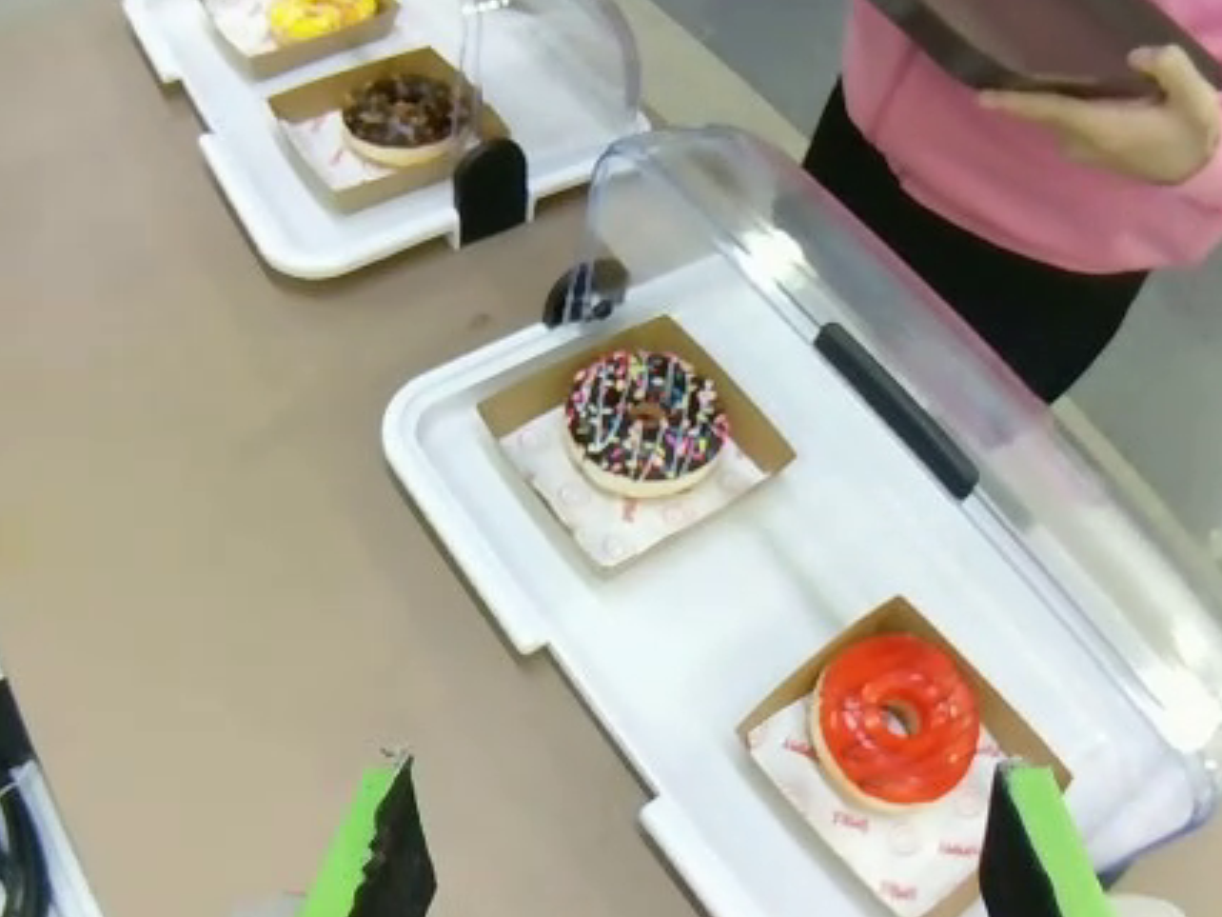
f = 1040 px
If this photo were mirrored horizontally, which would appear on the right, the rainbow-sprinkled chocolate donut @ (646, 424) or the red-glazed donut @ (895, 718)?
the rainbow-sprinkled chocolate donut
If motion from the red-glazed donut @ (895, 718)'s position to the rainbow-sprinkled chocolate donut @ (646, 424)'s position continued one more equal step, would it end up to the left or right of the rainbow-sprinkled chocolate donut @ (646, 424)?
left
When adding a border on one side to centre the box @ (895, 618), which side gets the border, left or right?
right
